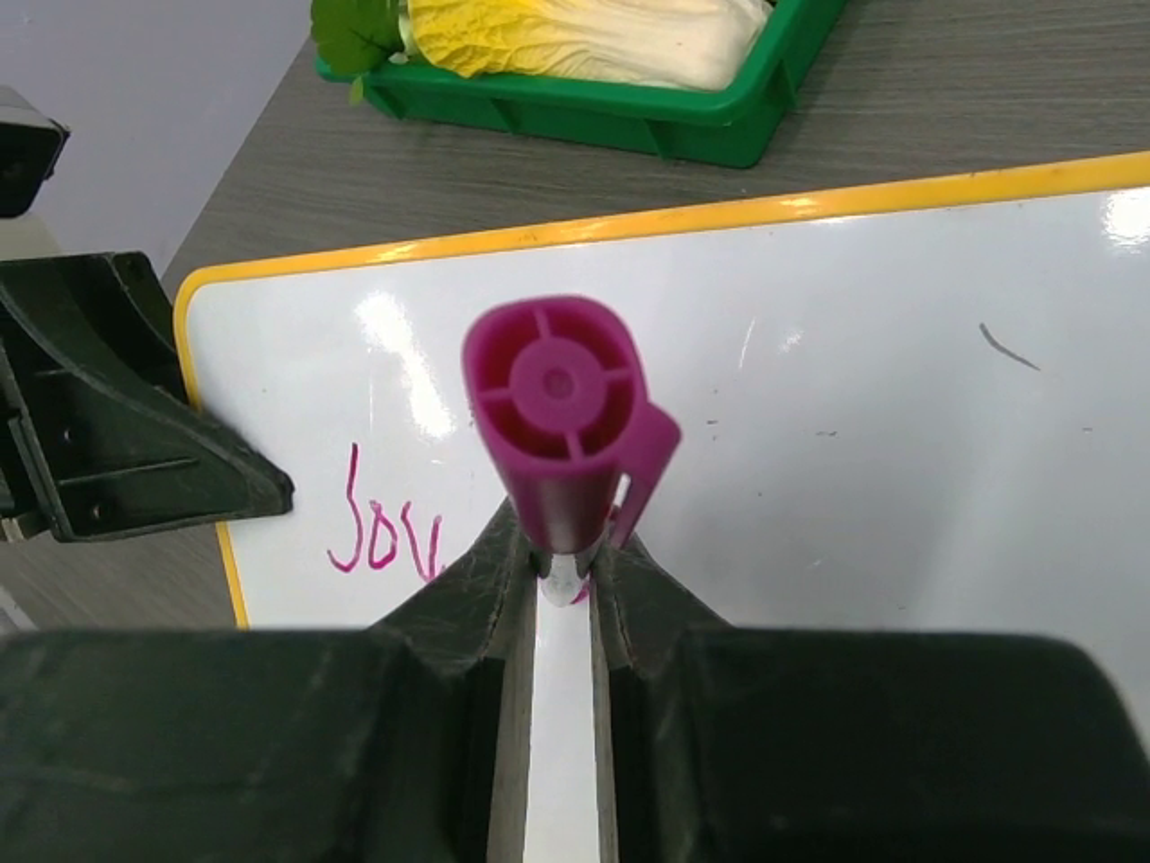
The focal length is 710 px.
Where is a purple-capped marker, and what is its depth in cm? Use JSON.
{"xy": [568, 423], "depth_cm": 5.1}
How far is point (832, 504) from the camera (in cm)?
15.7
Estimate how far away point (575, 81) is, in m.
0.381
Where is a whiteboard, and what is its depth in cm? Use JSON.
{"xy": [908, 394], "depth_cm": 14.4}
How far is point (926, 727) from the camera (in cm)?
3.2
